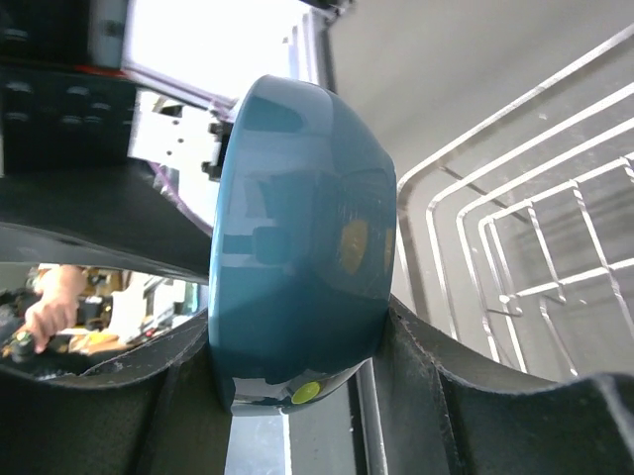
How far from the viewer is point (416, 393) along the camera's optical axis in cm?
7.9

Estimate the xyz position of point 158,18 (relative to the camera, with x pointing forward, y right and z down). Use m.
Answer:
(0.643, -0.265, -0.373)

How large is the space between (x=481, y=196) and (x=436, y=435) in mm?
309

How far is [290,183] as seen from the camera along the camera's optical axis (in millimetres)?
91

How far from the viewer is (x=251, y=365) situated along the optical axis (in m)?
0.094

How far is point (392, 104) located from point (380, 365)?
38.8 centimetres

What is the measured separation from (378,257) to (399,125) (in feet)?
1.193

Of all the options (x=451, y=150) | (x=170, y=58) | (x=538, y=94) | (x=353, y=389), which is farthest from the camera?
(x=170, y=58)

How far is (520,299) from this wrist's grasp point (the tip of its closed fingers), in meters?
0.222

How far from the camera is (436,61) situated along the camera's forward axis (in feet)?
1.325

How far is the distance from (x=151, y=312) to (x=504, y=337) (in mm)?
967

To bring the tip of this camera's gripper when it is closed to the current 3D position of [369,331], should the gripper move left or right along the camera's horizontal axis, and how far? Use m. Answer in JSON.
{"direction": "right", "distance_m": 0.018}

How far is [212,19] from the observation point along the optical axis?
0.653 meters

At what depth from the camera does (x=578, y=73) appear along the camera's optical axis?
29.1 cm

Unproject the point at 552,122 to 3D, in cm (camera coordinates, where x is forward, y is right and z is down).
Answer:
(30.0, 18.4, -9.3)

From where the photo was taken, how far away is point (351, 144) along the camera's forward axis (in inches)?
4.10

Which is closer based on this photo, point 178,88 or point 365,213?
point 365,213

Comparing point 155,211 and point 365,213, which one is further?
point 155,211

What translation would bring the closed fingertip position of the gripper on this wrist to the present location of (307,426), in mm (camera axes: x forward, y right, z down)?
(328, -8, 209)

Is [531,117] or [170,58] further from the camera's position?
[170,58]

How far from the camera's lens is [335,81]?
0.548 m

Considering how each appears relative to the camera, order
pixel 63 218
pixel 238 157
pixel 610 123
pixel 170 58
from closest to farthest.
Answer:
pixel 238 157 < pixel 63 218 < pixel 610 123 < pixel 170 58

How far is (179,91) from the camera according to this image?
2.407 feet

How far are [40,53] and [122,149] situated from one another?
41 mm

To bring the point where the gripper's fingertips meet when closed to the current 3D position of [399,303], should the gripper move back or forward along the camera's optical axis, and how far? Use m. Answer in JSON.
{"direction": "back", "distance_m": 0.027}

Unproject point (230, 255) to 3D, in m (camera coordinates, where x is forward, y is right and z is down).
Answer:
(0.087, -0.019, 0.003)

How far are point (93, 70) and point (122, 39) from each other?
16 millimetres
